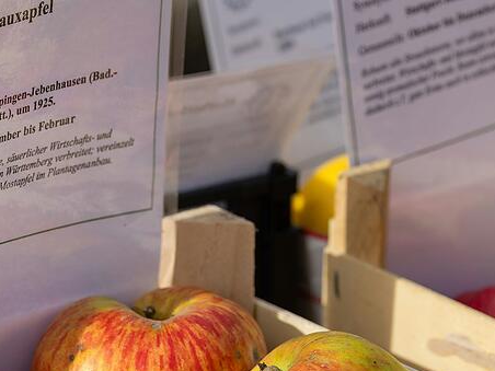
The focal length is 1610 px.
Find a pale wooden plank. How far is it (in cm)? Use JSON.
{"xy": [209, 253], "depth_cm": 69.1}
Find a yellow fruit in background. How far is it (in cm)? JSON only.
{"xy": [318, 197], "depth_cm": 88.9}
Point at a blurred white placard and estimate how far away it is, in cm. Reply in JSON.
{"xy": [238, 120], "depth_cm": 81.7}
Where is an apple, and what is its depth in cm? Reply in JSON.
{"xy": [147, 362], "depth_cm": 59.9}
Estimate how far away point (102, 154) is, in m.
0.65
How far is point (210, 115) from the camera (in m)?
0.80
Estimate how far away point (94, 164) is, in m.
0.64
